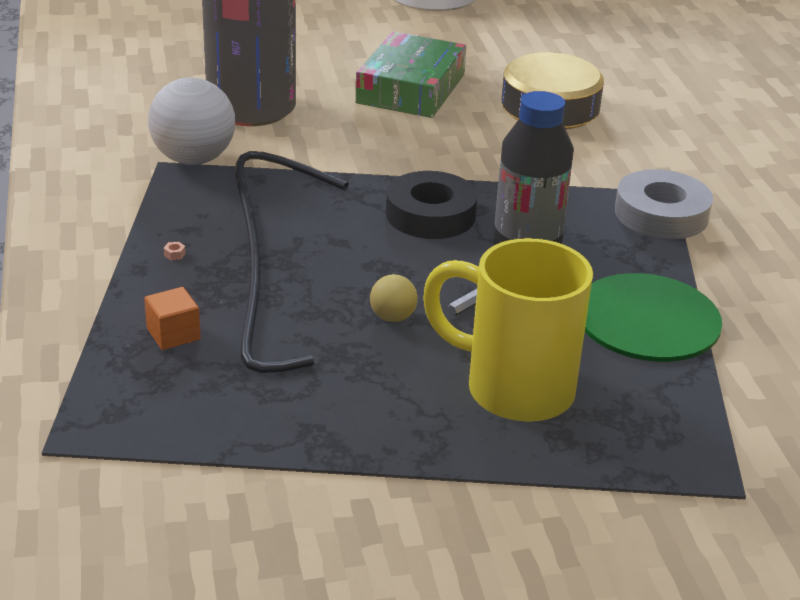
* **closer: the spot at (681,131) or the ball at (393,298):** the ball at (393,298)
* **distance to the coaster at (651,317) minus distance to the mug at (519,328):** 12.6 centimeters
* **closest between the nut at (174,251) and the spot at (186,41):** the nut at (174,251)
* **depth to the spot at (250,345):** 86.9 centimeters
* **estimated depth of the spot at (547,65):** 116.7 centimeters
